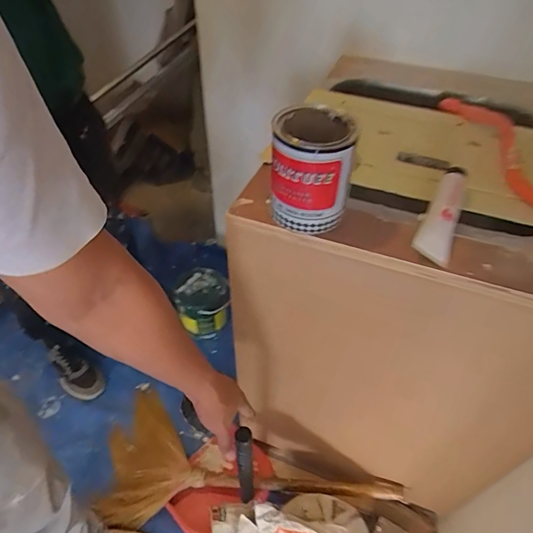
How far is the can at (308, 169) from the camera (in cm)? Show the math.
Edges: (314, 104), (314, 234)
Real span ≈ 16.4 cm
Span in the image = 234 - 104 = 130 px
Focal length ≈ 400 px
Depth = focal length × real span / span in the image = 400 × 16.4 / 130 = 50.5 cm
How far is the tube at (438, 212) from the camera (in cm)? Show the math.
Edges: (456, 167), (433, 263)
Real span ≈ 12.8 cm
Span in the image = √((456 - 433)² + (263 - 167)²) = 99 px
Depth = focal length × real span / span in the image = 400 × 12.8 / 99 = 51.7 cm
